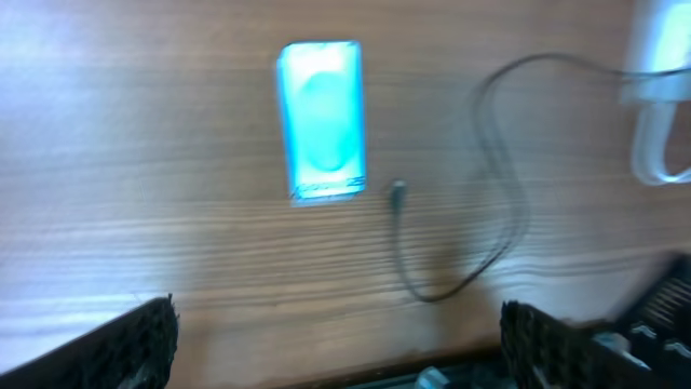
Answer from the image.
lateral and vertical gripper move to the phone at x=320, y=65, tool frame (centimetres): left by 2.4 / up by 3.9
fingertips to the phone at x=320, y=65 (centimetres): 27.3
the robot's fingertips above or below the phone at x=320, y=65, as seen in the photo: below
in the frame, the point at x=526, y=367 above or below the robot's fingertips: below
